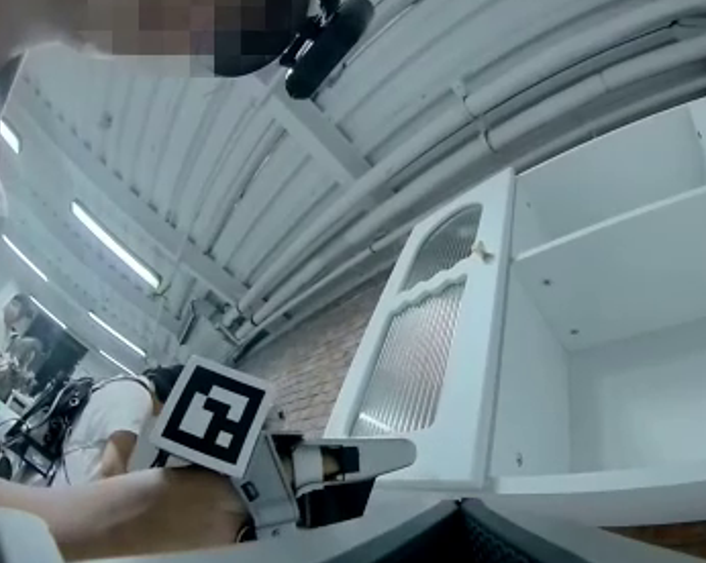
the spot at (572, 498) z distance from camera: 16 centimeters
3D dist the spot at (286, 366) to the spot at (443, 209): 164 centimeters
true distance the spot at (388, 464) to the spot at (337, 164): 171 centimeters
